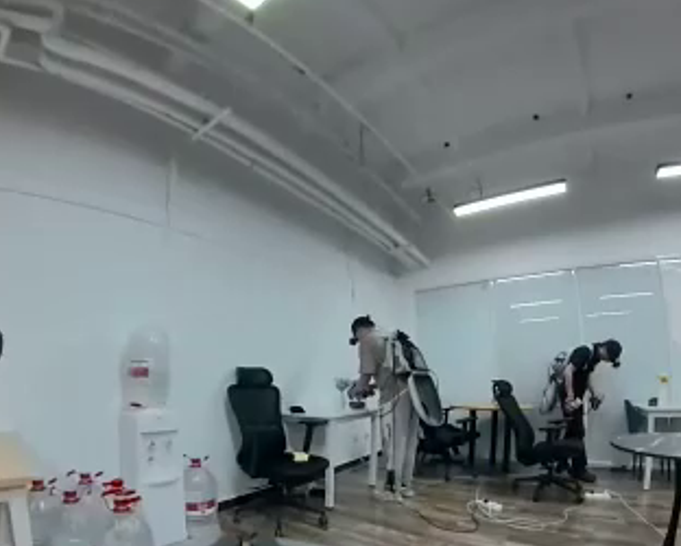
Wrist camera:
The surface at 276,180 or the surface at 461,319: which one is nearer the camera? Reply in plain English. The surface at 276,180 is in front.
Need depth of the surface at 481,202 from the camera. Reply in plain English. Looks like 3.60 meters.
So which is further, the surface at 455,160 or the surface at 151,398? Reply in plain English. Farther: the surface at 455,160
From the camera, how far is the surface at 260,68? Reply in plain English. It's 2.84 meters away.
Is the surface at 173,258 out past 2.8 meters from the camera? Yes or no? no
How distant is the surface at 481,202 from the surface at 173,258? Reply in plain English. Around 3.04 meters.
